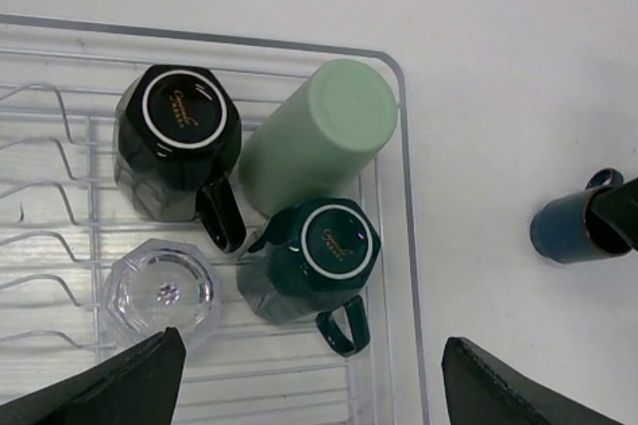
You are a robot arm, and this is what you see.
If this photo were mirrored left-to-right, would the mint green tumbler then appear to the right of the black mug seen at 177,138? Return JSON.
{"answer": "no"}
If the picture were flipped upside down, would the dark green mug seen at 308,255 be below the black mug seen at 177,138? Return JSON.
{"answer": "no"}
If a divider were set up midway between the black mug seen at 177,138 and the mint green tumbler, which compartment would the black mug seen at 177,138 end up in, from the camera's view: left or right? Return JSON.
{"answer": "left"}
